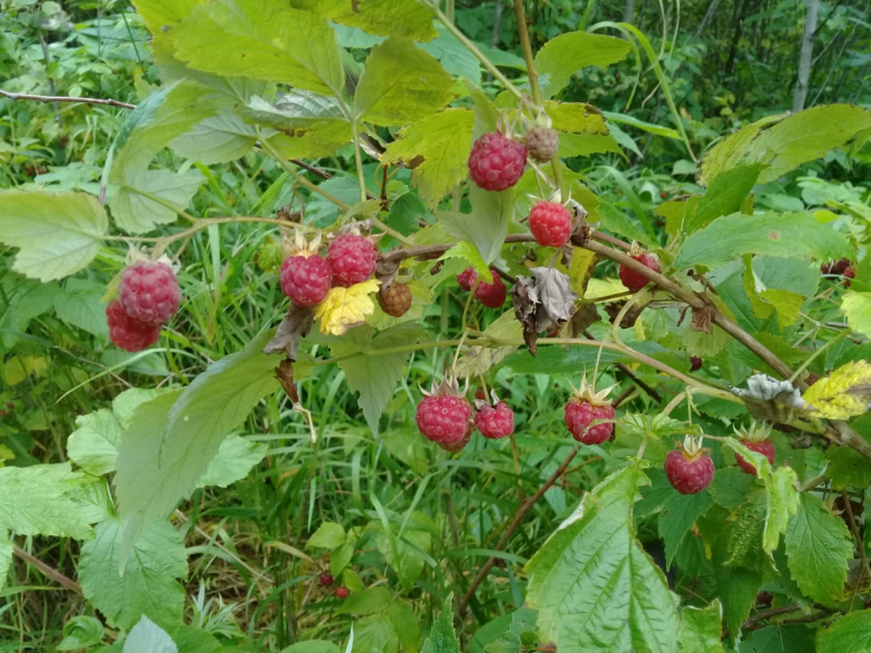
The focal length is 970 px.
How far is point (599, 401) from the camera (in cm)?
31.6
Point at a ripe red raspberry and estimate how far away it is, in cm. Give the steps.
Position in the image: (149, 293)
Edges: (132, 265), (168, 321)
Apparent size = √((168 − 132)² + (321 − 265)²) = 67 px
Actual size ≈ 1.7 cm
Depth = focal length × actual size ÷ apparent size = 970 × 1.7 ÷ 67 = 24.6 cm
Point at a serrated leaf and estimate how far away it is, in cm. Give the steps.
Position in the image: (185, 434)
Edges: (120, 508), (270, 334)
Apparent size = √((270 − 120)² + (508 − 334)²) = 230 px
Actual size ≈ 7.0 cm
Depth = focal length × actual size ÷ apparent size = 970 × 7.0 ÷ 230 = 29.5 cm
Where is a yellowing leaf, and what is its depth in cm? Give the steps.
Position in the image: (346, 307)
Edges: (320, 325), (379, 283)
Apparent size = √((379 − 320)² + (325 − 283)²) = 72 px
Actual size ≈ 2.0 cm
Depth = focal length × actual size ÷ apparent size = 970 × 2.0 ÷ 72 = 26.9 cm
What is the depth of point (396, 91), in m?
0.29
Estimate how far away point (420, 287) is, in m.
0.32
